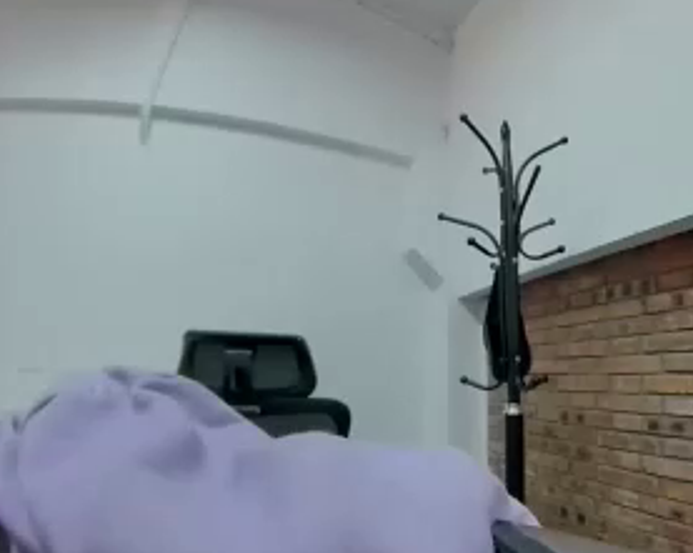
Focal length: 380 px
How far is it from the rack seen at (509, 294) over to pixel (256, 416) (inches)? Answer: ~25.8 in
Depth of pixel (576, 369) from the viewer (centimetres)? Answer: ~105.3 cm
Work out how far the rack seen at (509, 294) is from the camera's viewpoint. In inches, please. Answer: ~33.0 in
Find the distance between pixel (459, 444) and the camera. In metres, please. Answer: ~1.476 m
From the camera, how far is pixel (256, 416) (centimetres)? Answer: ~84.7 cm
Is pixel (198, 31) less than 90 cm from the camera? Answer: no
